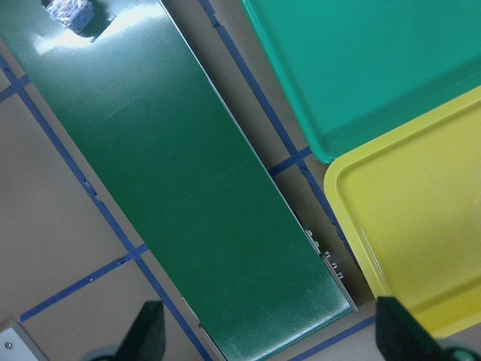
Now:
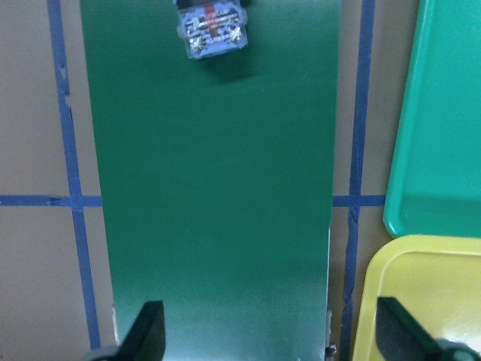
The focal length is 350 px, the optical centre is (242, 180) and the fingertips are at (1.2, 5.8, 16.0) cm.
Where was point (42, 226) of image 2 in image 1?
[123, 280]
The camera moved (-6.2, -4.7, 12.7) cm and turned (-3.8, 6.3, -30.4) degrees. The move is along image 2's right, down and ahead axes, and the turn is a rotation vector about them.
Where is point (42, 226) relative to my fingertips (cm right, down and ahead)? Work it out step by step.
Same point in image 1: (123, 280)
Lens distortion: small
With the camera's turn undone = (123, 280) rotated by (3.8, -6.3, 30.4) degrees = (51, 174)
Disparity in y = 174 − 226 = -52 px
Pixels from centre = 174 − 180 = -6 px
Depth = (focal length × move down − pixels from centre × move ahead) ÷ disparity = (350 × (-4.7) − (-6) × 12.7) ÷ (-52) = (-1645 − (-76.2)) ÷ (-52) = -1568.8 ÷ (-52) = 30.2 cm
Right of the camera = (x − centre x) × depth ÷ focal length = (42 − 242) × 30.2 ÷ 350 = -17.3 cm
Down from the camera = (y − centre y) × depth ÷ focal length = (226 − 180) × 30.2 ÷ 350 = 4.0 cm
Offset = (right, down, depth) − fingertips = (-17.3, 4.0, 30.2) − (1.2, 5.8, 16.0) = (-18.5, -1.8, 14.2) cm
Would the fingertips close on that exact spot? no
